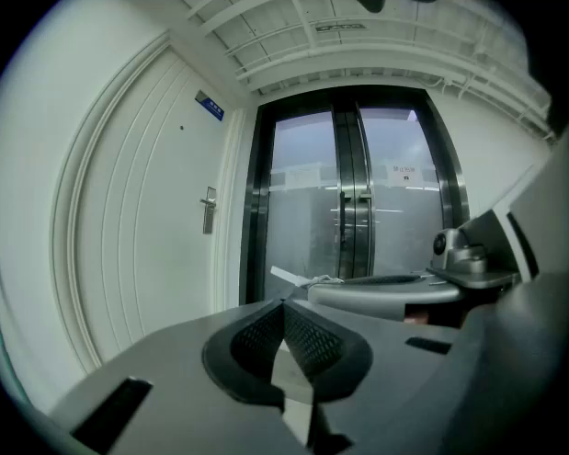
What's the spatial distance between the lock located at 209,211 and the surface at 304,113? I need it in mm. Leave out the unit.
=> 1375
If I drew a straight line from the surface at 353,190 to the surface at 190,283, how long would it be? I need it in mm. Leave out the unit.
=> 1311
Depth of the lock located at 209,211 from the viewer? I need it in mm. Leave out the unit.
=> 879
Quick one: the surface at 246,142 or the surface at 353,190, which is farther out from the camera?
=> surface at 246,142
how far apart the surface at 318,272 and the surface at 265,108
I need it in mm. Leave out the unit.
=> 1834
How far away from the viewer does the surface at 256,156 sit? I need it in mm. Leave out the unit.
=> 1246
Can you tell me whether the surface at 190,283 or the surface at 318,272 is closer to the camera?
=> surface at 190,283
what's the real distance the surface at 256,156 to the surface at 246,142
I need it in mm. Leave out the unit.
=> 181
